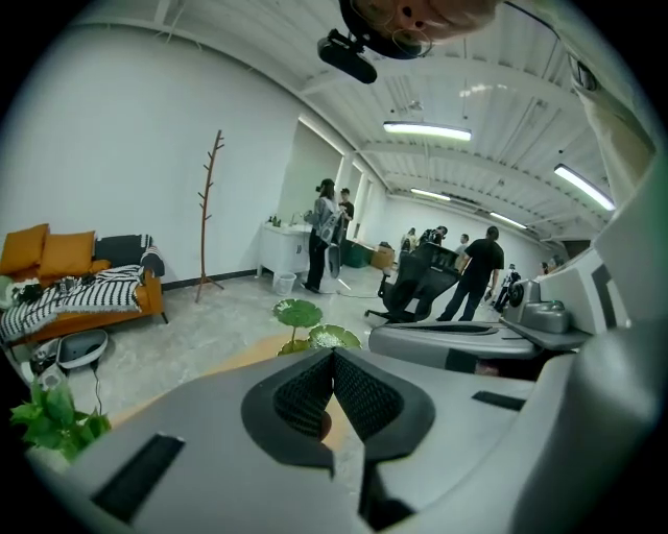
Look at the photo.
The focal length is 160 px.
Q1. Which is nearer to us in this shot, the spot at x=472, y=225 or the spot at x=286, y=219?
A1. the spot at x=286, y=219

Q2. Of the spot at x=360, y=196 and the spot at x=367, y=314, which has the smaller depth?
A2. the spot at x=367, y=314

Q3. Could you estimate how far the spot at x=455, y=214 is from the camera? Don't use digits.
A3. three hundred ninety-five centimetres

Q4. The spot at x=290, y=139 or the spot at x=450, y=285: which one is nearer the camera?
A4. the spot at x=450, y=285

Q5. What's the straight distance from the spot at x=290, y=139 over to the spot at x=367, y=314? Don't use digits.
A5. two hundred seventy-five centimetres

